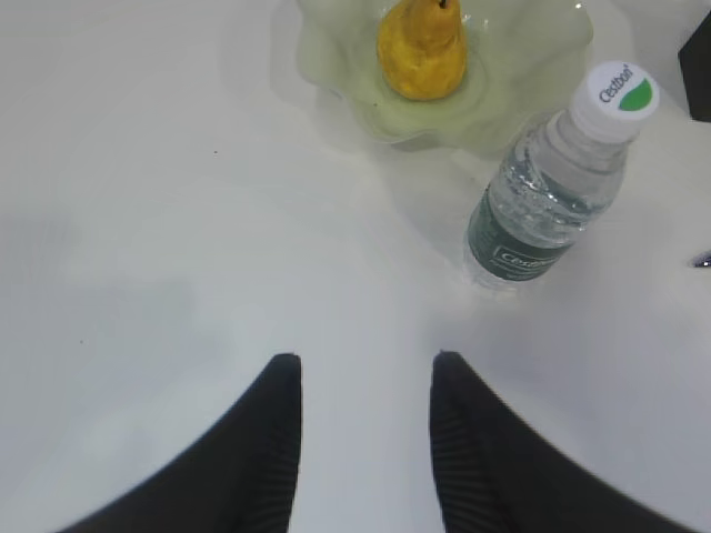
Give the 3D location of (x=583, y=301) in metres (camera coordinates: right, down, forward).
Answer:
(0.156, 0.036, 0.377)

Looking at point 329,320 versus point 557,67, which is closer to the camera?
point 329,320

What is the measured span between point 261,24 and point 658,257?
362 mm

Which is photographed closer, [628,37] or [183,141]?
[183,141]

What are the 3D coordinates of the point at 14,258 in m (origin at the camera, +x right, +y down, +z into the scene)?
(-0.232, 0.006, 0.376)

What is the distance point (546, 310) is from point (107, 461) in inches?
11.53

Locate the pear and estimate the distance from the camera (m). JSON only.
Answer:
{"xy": [422, 50], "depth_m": 0.387}

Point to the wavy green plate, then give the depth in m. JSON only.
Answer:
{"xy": [334, 67], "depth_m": 0.414}

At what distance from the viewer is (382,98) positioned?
0.438 m

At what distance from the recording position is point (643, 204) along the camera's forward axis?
1.346 ft

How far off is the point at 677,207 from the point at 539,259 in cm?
16.5

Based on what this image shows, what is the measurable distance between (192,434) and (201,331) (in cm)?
6.4

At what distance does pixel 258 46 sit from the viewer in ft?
1.502

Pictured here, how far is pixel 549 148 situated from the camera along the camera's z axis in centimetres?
25.8

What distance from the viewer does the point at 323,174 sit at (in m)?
0.411

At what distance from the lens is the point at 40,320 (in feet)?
1.178

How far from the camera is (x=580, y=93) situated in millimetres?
232

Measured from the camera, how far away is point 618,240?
0.397 meters

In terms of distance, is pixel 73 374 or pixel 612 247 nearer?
pixel 73 374
